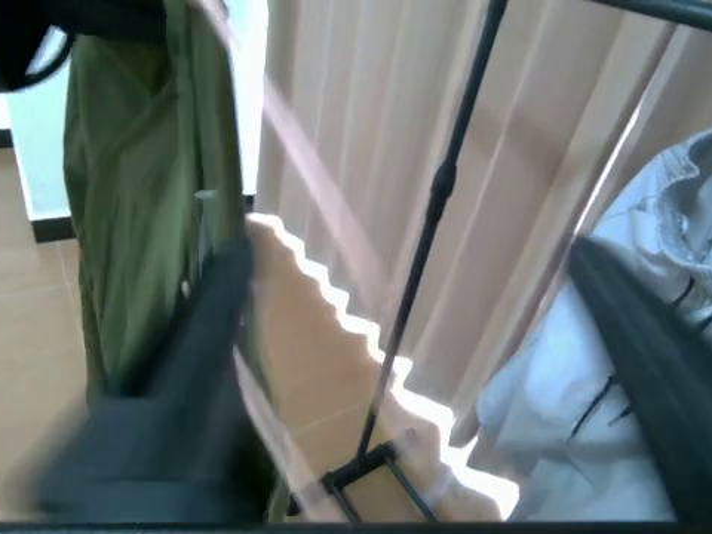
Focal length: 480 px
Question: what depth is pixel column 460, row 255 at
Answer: ~107.0 cm

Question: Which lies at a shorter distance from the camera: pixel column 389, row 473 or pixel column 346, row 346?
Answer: pixel column 389, row 473

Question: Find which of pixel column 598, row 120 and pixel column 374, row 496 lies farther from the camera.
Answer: pixel column 374, row 496

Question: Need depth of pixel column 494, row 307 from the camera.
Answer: ~103.8 cm

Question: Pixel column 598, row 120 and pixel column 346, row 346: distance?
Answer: ~97.5 cm

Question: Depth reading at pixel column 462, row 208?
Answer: ~102.6 cm

